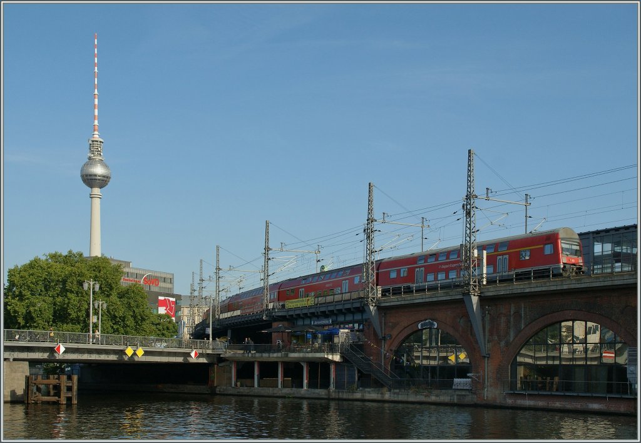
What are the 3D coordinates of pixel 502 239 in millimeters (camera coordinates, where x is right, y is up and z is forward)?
(14629, -1430, 61844)

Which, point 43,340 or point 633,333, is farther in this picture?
point 43,340

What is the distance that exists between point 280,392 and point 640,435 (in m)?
41.7

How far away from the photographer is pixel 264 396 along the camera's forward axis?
7594 centimetres

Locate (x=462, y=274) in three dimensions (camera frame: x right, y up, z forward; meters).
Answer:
(11.69, -4.41, 63.59)

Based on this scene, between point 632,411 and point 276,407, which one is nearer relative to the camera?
point 632,411

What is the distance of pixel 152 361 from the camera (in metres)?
75.8

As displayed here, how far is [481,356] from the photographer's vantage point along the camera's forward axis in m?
58.7

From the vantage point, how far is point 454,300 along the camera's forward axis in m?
61.3

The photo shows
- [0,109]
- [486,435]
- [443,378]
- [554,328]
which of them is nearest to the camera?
[0,109]

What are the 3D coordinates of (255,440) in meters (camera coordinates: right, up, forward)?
(-3.46, -11.58, 40.81)

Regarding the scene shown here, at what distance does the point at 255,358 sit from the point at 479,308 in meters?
28.5

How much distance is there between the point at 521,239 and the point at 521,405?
12634 millimetres

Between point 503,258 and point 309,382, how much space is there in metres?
28.0

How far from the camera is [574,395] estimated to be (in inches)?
2045

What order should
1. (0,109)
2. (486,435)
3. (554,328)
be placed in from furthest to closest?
(554,328) > (486,435) > (0,109)

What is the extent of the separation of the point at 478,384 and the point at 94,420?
91.9 ft

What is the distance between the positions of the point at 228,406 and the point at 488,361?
21900 mm

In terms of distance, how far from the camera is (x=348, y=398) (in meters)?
67.8

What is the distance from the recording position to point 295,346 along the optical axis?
76125 millimetres

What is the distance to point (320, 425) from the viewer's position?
48.0 m

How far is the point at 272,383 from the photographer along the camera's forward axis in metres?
79.1

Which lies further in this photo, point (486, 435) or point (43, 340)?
point (43, 340)
